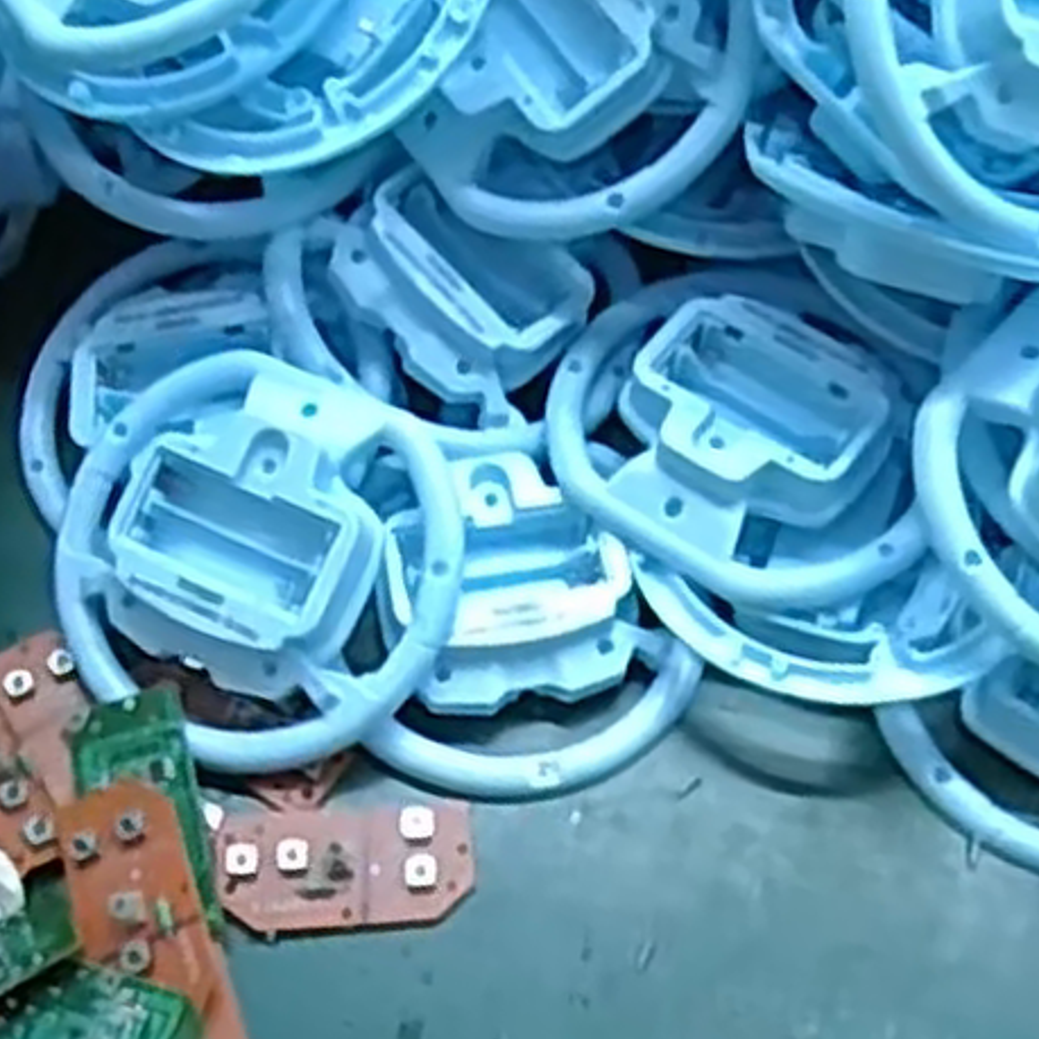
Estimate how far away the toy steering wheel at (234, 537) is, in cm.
40.5
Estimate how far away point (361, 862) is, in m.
0.38
